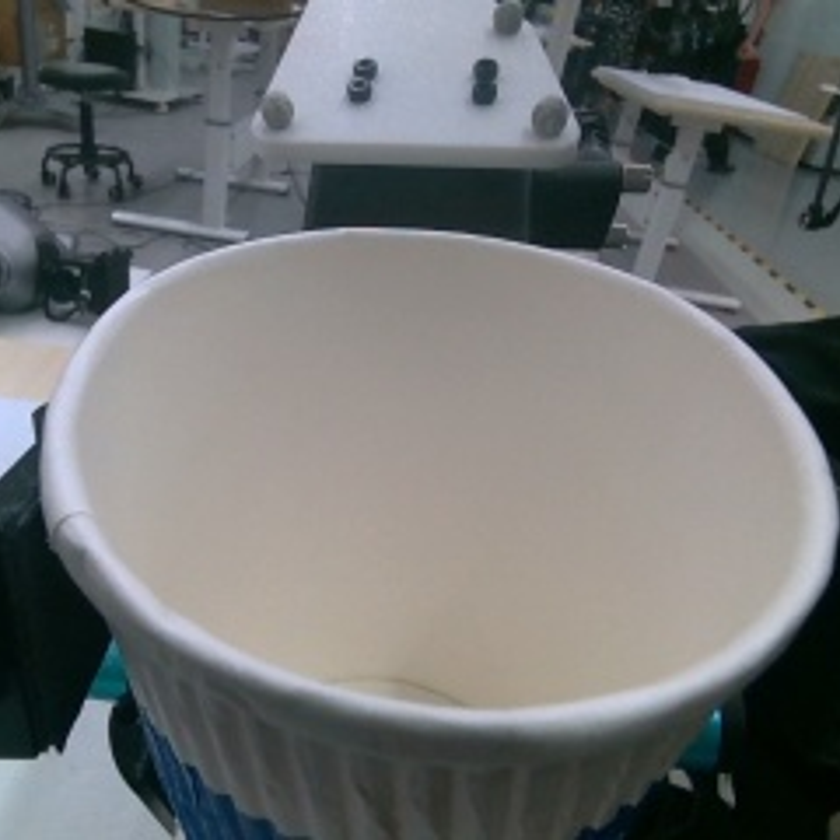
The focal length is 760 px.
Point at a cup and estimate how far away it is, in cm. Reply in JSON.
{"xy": [435, 526], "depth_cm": 11.9}
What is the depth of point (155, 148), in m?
3.226
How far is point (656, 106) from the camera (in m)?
2.655
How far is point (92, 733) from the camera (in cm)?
29.3
